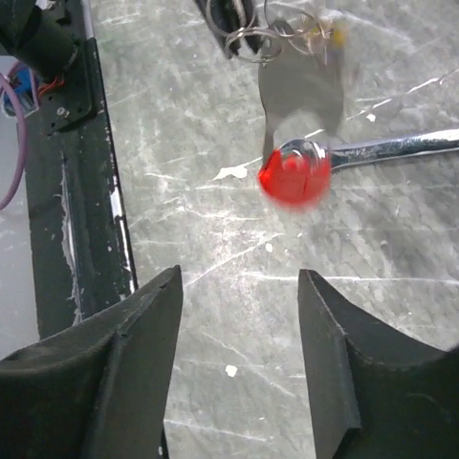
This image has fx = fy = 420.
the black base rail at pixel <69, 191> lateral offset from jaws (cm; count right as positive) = -20
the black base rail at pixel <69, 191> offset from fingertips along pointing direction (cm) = 24
